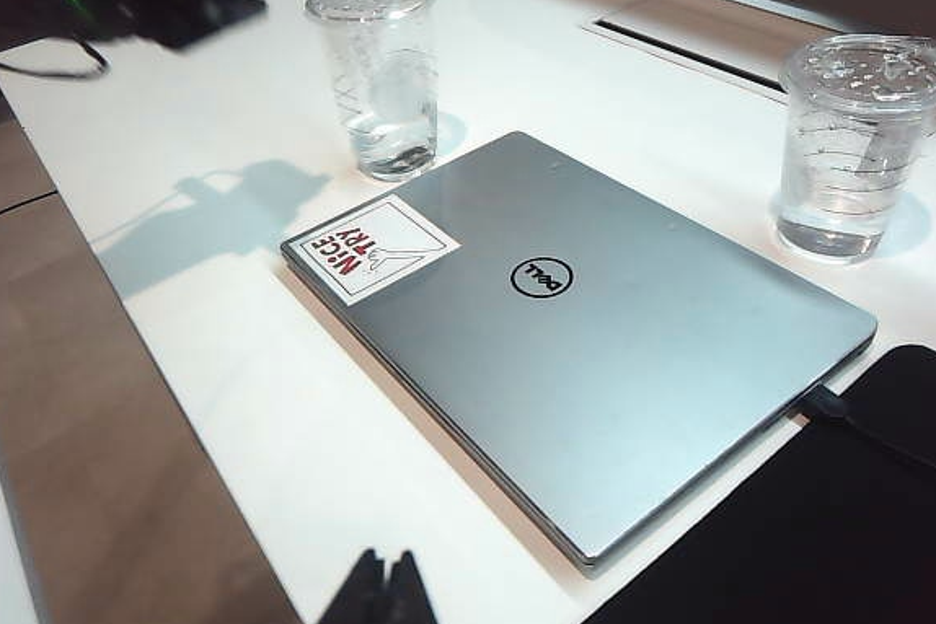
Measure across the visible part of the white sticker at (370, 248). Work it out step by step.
Actual span ≈ 9.0 cm
Edge pixels: (320, 275), (427, 219)
Span in the image = √((427 - 320)² + (275 - 219)²) = 121 px
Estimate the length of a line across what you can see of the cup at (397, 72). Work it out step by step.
Actual span ≈ 8.0 cm
Edge pixels: (333, 74), (435, 72)
Span in the image = √((435 - 333)² + (74 - 72)²) = 102 px
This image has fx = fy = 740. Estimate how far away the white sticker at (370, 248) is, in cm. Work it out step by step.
Depth = focal length · actual span / span in the image = 740 · 9.0 / 121 = 55.0 cm
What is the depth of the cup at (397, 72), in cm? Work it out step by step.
Depth = focal length · actual span / span in the image = 740 · 8.0 / 102 = 58.0 cm
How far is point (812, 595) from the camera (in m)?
0.325
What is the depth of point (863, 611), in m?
0.317
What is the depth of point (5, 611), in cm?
33.0
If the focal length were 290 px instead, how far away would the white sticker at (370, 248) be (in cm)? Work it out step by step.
Depth = focal length · actual span / span in the image = 290 · 9.0 / 121 = 21.6 cm
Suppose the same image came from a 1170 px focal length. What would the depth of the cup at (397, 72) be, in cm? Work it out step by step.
Depth = focal length · actual span / span in the image = 1170 · 8.0 / 102 = 91.8 cm
